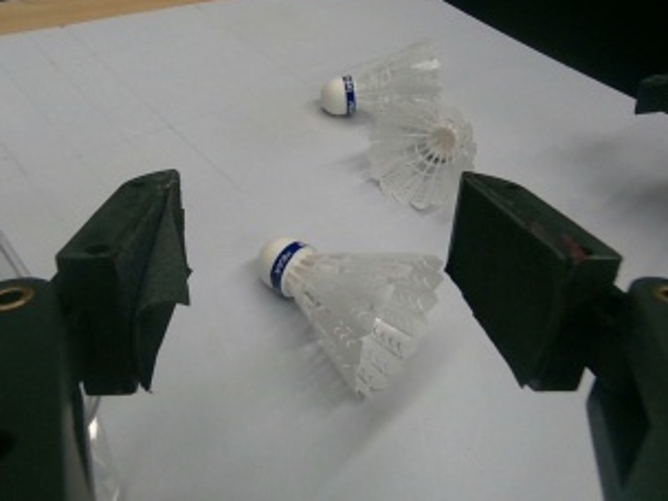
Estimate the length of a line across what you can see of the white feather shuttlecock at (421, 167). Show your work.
True span ≈ 6.2 cm
Opposite edges: (421, 104), (421, 207)
Span in the image = 207 - 104 = 103 px
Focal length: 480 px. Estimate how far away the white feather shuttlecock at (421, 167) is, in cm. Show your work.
Distance from the camera = focal length · true span / span in the image = 480 · 6.2 / 103 = 28.9 cm
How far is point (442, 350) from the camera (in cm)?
22.4
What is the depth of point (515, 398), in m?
0.21
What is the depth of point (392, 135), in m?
0.31
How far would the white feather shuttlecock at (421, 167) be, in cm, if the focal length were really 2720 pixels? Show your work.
Distance from the camera = focal length · true span / span in the image = 2720 · 6.2 / 103 = 163.7 cm
